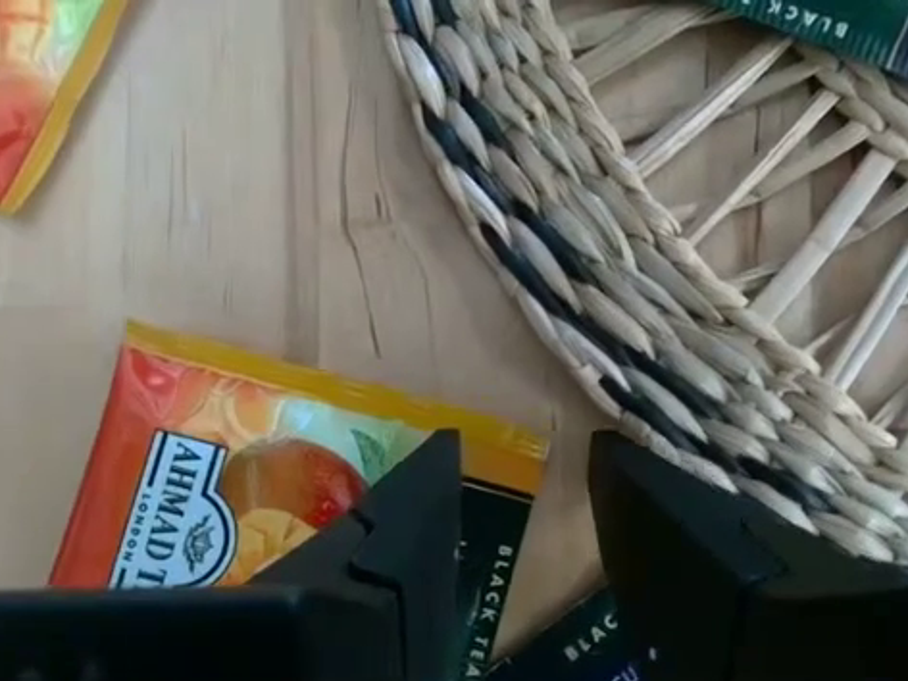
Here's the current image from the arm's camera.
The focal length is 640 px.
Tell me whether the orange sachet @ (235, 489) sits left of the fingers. Yes.
